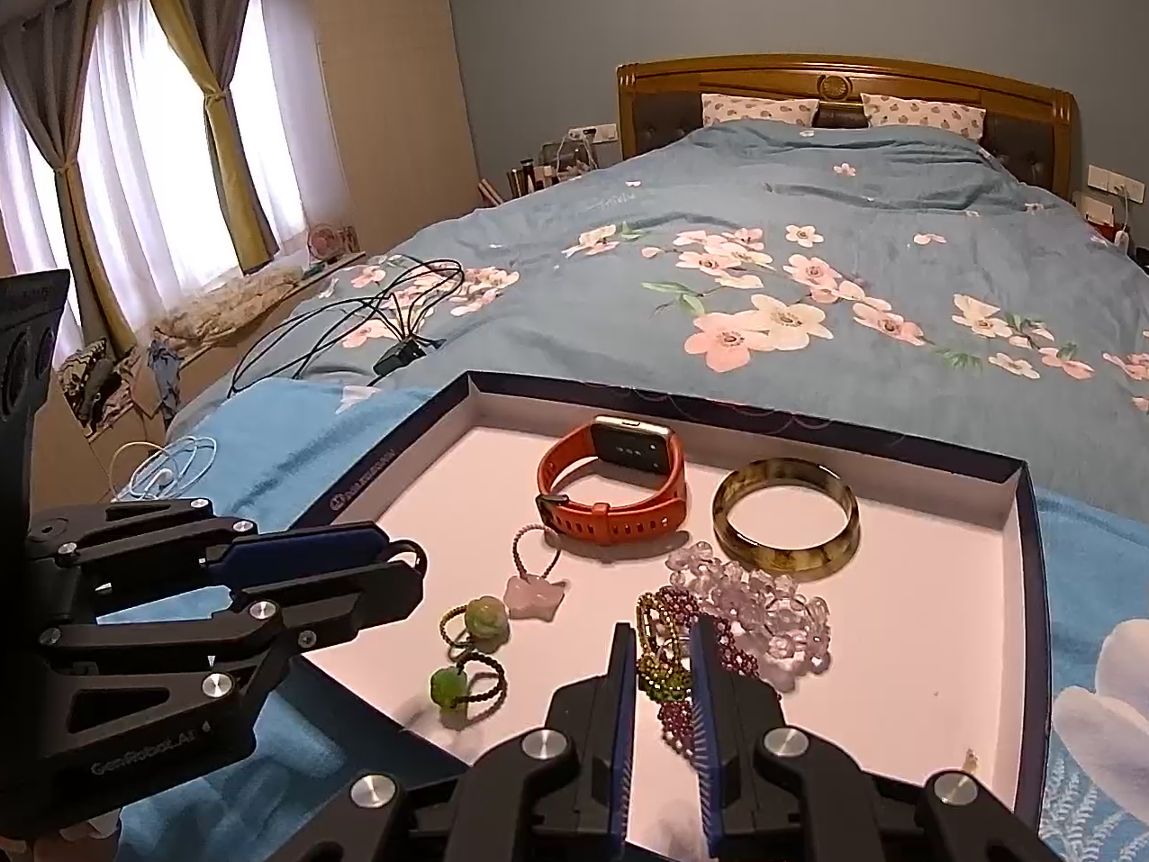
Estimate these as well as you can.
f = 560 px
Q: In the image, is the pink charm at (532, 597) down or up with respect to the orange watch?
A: Down
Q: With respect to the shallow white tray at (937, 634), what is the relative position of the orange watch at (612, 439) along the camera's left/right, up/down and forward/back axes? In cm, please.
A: Left by 12.4 cm, then up by 7.8 cm, then forward by 7.8 cm
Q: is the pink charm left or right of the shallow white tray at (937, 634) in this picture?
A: Left
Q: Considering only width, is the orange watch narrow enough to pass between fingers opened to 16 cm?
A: Yes
